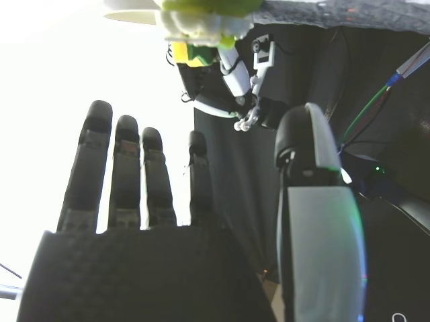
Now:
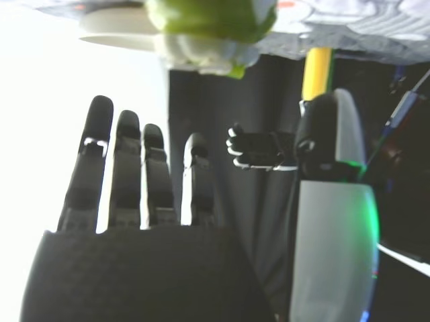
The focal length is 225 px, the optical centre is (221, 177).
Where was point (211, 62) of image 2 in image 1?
[201, 34]
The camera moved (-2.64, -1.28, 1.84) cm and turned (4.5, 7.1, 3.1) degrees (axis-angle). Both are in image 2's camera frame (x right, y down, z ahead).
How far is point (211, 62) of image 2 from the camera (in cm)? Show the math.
Same point in image 1: (201, 34)
Lens distortion: small
Corrected for the turn = (201, 34) rotated by (-4.5, -7.1, -3.1) degrees = (167, 57)
Parallax in x = 167 - 211 = -44 px
Pixels from centre = 167 - 221 = -54 px
Depth = (focal length * move right - pixels from centre * move ahead) / parallax = (225 * (-2.64) - (-54) * 1.84) / (-44) = (-594 - (-99.36)) / (-44) = -494.64 / (-44) = 11.2 cm
